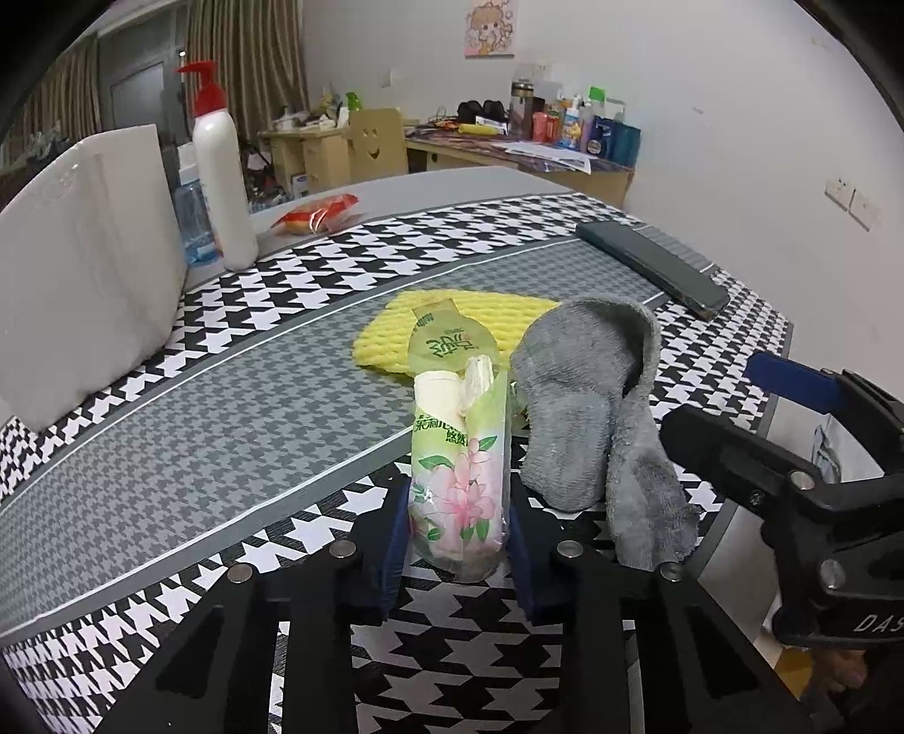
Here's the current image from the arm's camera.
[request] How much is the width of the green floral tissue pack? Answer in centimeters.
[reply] Roughly 3.3 centimetres.
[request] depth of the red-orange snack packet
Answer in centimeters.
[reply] That's 27.1 centimetres.
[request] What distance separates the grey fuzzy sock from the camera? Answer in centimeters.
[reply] Depth: 12.4 centimetres.
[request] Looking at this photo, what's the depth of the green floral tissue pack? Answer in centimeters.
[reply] Maybe 11.4 centimetres.
